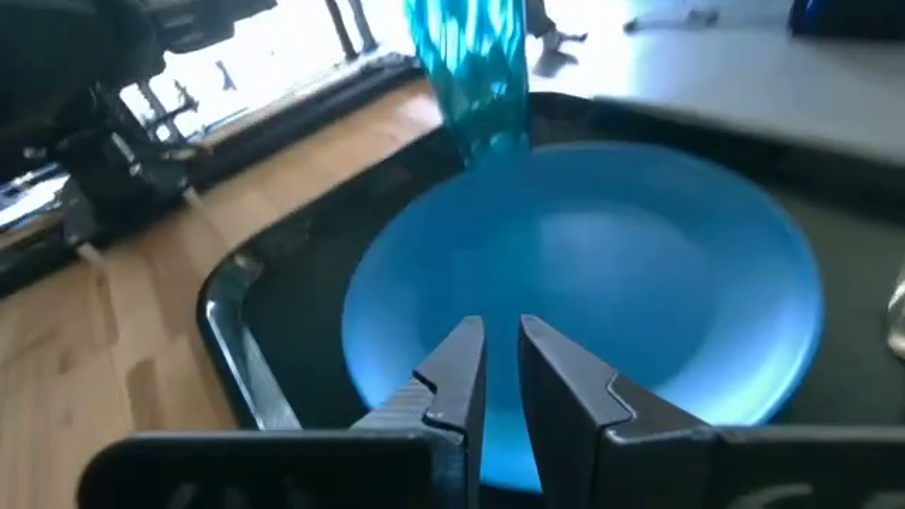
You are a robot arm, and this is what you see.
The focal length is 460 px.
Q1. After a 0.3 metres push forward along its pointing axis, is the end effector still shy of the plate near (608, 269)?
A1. no

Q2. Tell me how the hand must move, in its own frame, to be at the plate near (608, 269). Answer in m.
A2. 0.076 right, 0.046 down and 0.153 forward

